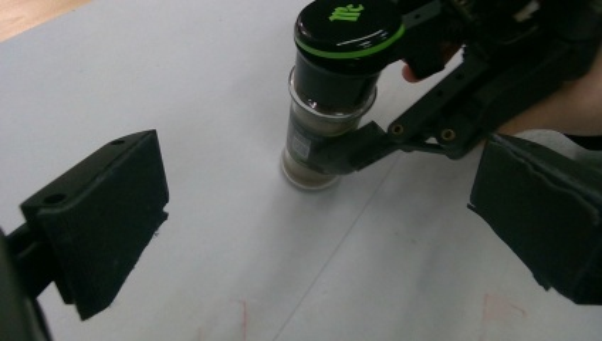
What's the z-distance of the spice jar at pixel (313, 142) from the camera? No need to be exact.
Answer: about 16 centimetres
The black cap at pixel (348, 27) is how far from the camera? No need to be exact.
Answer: about 11 centimetres
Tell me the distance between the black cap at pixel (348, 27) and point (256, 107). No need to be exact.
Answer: about 13 centimetres
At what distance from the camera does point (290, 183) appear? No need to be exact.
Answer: about 20 centimetres
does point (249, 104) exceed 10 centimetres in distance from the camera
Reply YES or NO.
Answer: YES
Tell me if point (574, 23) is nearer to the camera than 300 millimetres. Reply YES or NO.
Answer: YES
